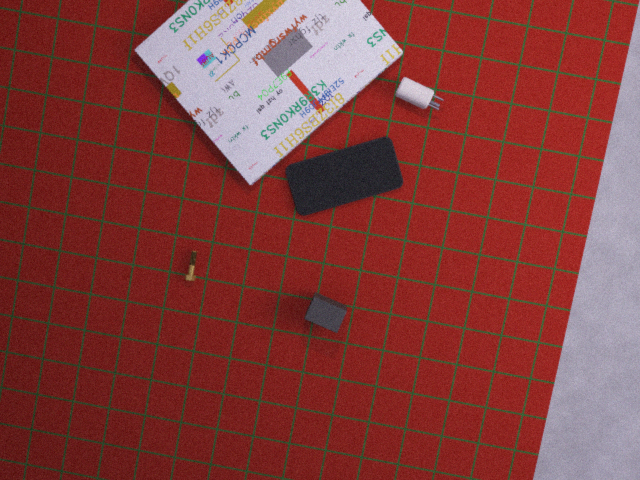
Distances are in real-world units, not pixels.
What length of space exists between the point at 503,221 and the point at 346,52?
0.988 feet

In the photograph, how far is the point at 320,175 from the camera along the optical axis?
2.781 feet

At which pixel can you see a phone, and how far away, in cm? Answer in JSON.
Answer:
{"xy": [344, 176], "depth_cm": 84.7}

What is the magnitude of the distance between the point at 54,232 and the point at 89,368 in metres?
0.19

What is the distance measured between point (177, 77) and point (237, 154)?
4.91 inches

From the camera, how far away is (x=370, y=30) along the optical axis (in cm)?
82.0

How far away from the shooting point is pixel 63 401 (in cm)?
88.7

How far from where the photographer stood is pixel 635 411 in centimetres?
168.0

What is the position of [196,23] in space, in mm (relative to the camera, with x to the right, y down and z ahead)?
(-158, -277, 825)

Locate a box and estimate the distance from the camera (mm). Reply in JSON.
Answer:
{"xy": [266, 70], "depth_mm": 827}

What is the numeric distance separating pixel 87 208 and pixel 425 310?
1.555ft

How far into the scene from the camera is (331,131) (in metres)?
0.85

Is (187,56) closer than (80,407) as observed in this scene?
Yes

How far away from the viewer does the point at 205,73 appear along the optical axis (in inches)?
32.64

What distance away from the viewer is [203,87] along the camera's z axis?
2.724 ft

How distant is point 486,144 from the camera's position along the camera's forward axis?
2.780 ft

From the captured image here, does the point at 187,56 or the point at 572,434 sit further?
the point at 572,434

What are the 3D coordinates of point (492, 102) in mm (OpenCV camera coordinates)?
(225, -180, 843)

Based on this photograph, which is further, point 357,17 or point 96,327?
point 96,327
